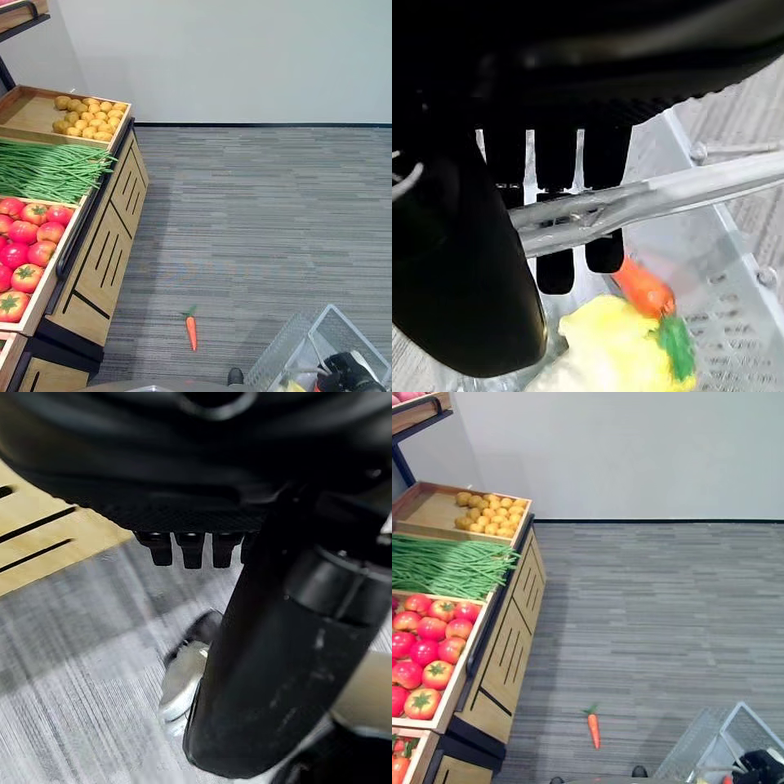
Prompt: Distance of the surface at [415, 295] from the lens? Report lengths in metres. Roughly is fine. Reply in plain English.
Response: Depth: 0.06 m.

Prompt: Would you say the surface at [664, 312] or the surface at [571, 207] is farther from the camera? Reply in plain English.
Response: The surface at [664, 312] is further away.

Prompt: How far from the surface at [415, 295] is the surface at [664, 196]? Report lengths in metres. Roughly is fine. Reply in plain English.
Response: Straight line: 0.09 m.

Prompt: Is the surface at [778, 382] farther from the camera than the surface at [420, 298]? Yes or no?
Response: yes

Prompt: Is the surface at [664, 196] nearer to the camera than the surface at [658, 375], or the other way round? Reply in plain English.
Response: That's the surface at [664, 196].

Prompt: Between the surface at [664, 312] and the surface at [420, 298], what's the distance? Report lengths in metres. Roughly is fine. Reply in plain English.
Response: Roughly 0.36 m.

